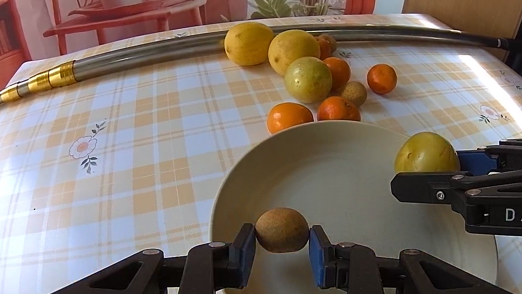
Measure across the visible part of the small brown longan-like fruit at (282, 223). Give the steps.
Physical span ≈ 2.3 cm
Opposite edges: (282, 207), (282, 252)
Apparent span = 252 - 207 = 45 px
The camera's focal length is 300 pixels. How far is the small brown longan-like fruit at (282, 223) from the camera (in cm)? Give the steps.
Distance from the camera = focal length × physical span / apparent span = 300 × 2.3 / 45 = 15.3 cm
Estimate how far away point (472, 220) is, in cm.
11.7
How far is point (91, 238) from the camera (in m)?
0.184
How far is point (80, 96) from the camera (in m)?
0.303
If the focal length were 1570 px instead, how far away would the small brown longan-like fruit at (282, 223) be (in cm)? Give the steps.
Distance from the camera = focal length × physical span / apparent span = 1570 × 2.3 / 45 = 80.2 cm
